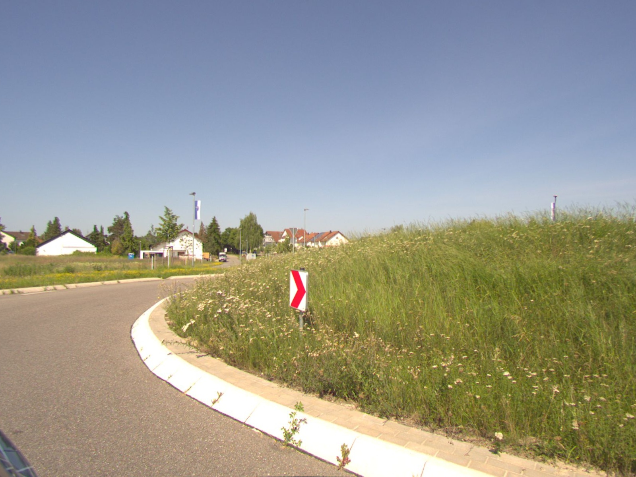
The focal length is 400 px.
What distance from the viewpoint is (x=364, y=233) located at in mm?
10775

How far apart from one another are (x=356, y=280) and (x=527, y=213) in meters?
4.91

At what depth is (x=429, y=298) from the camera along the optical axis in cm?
510

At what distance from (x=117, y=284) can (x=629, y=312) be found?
67.2ft

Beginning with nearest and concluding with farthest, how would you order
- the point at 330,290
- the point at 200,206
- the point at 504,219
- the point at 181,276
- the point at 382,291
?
the point at 382,291 < the point at 330,290 < the point at 504,219 < the point at 181,276 < the point at 200,206

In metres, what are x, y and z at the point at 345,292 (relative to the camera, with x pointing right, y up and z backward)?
(0.40, -0.78, -5.87)

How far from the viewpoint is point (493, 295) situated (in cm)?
508

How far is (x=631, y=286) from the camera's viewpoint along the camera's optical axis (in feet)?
14.1

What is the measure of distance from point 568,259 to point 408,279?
8.18ft

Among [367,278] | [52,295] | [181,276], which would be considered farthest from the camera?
[181,276]

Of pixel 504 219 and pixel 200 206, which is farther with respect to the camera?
pixel 200 206

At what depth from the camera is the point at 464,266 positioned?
592 centimetres

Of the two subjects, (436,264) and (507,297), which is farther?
(436,264)

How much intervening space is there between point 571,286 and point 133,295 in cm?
1422

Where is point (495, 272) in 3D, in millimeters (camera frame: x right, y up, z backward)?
(2262, -422, -5132)

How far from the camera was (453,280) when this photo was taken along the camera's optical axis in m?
5.47

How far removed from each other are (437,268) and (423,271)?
0.83ft

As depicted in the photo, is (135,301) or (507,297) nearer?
(507,297)

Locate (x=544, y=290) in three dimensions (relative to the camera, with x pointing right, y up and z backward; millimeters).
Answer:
(2669, -600, -4751)

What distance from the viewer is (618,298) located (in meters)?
4.55

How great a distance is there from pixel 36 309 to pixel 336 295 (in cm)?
960

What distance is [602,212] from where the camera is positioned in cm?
868

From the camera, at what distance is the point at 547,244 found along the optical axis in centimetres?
752
